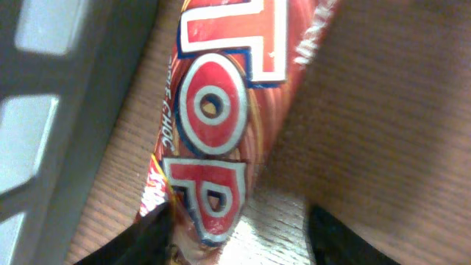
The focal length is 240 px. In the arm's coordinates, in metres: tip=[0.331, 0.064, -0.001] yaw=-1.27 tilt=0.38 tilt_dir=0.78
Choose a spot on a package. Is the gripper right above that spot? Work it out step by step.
Package: at (246, 47)
Spot straight below the gripper: (234, 217)
Gap right in the image ≈ 0.006 m
Gap up in the image ≈ 0.060 m
Image right, in the arm's axes = (cos(yaw), sin(yaw)) = (cos(-1.27), sin(-1.27)) = (0.296, -0.955)
Image up, in the arm's axes = (-sin(yaw), cos(yaw)) = (0.955, 0.296)
Move = gap right × image right + gap up × image up = 0.006 × (0.296, -0.955) + 0.060 × (0.955, 0.296) = (0.059, 0.012) m
New position = tip + move = (0.331, 0.064) + (0.059, 0.012) = (0.390, 0.076) m
Length of the move = √(0.059² + 0.012²) = 0.060 m
Lined up (within 0.02 m)? 0.060 ≥ 0.02, so no
